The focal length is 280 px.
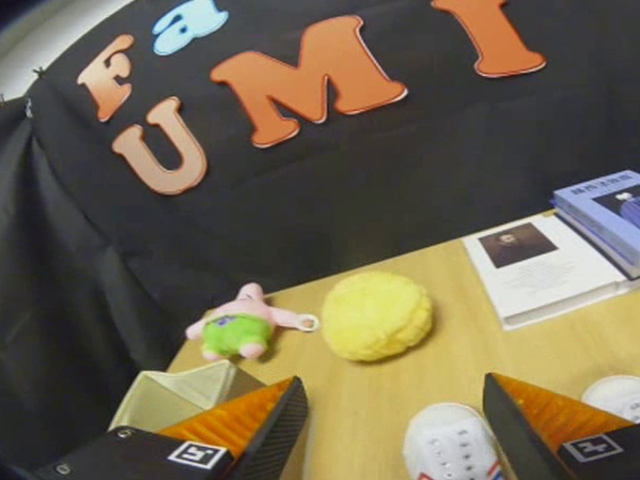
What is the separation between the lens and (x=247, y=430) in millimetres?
92

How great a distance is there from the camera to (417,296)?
1.066 ft

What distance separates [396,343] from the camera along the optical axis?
1.019ft

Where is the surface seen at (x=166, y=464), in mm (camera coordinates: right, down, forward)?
(-48, 64, 61)

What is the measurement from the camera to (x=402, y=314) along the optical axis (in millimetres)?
313

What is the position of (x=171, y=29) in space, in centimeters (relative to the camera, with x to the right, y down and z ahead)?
(-31.5, -41.5, 43.5)

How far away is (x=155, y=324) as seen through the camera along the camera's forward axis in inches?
31.45

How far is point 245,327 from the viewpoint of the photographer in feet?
1.504

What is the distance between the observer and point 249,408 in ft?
0.356

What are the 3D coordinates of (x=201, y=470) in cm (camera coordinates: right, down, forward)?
(-3.7, 6.3, 6.0)

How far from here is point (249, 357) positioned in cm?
44.0

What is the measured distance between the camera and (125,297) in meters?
0.762
